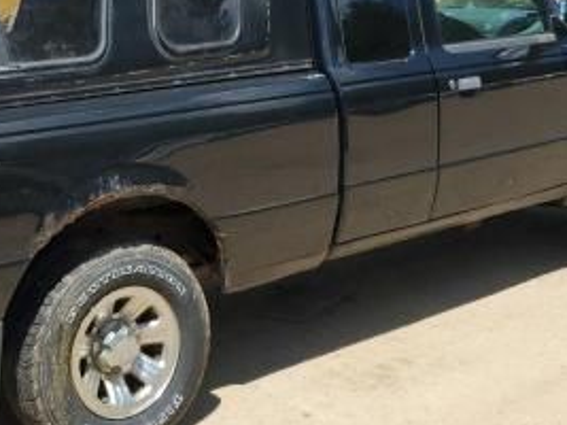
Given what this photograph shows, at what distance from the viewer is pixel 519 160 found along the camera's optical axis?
5.28 meters

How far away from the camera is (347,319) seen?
5268 millimetres

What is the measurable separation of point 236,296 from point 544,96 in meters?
1.89

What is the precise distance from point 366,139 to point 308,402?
1.14m

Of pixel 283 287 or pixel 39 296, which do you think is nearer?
pixel 39 296

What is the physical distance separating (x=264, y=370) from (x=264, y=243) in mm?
716

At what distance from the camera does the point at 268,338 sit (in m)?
5.04

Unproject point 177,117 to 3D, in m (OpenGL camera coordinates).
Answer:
(-0.39, 0.35, -3.81)

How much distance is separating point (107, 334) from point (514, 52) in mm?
2561

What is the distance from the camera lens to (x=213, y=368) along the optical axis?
4.69m

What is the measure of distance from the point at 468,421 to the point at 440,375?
0.46m

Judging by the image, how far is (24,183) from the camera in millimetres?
3399

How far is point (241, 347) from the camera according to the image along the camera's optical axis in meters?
4.95

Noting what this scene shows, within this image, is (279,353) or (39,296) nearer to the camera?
(39,296)

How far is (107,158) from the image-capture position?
11.9 ft

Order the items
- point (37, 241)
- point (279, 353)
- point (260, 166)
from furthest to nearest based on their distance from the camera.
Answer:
point (279, 353)
point (260, 166)
point (37, 241)

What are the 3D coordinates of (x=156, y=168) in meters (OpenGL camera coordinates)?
(-0.47, 0.16, -3.76)

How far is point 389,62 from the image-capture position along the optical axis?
4614mm

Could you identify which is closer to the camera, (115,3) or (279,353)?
(115,3)

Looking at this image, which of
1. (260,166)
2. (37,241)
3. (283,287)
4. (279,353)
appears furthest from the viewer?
(283,287)

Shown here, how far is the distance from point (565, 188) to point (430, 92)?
1342mm

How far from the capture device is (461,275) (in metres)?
5.94

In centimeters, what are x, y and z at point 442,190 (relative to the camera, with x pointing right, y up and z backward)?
(73, 10, -491)
